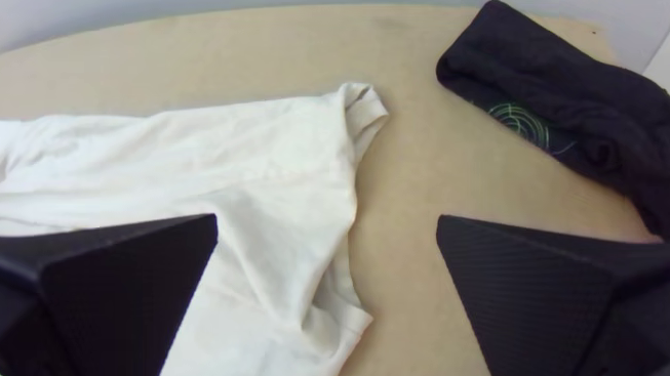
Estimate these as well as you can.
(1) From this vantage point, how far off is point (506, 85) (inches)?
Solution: 11 in
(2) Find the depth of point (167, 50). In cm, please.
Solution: 38 cm
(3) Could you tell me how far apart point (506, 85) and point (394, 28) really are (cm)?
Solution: 15 cm
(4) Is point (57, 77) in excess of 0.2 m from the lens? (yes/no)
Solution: yes
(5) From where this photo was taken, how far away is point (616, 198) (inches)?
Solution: 10 in
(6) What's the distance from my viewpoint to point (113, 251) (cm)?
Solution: 6 cm
